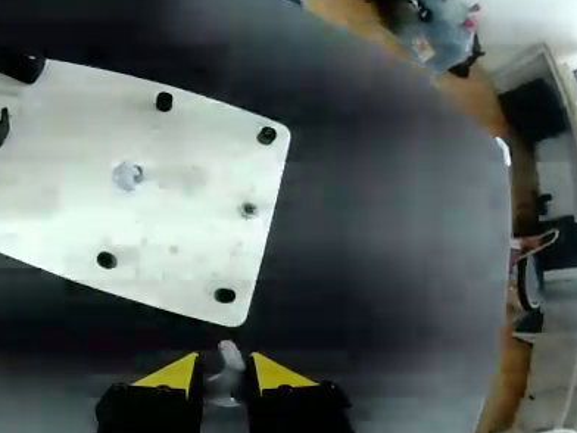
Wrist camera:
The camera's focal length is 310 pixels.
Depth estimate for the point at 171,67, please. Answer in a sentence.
In camera coordinates, the point at 171,67 has a depth of 22.4 cm.

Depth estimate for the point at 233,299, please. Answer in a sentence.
In camera coordinates, the point at 233,299 has a depth of 19.8 cm.

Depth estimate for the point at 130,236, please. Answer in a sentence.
In camera coordinates, the point at 130,236 has a depth of 18.3 cm.

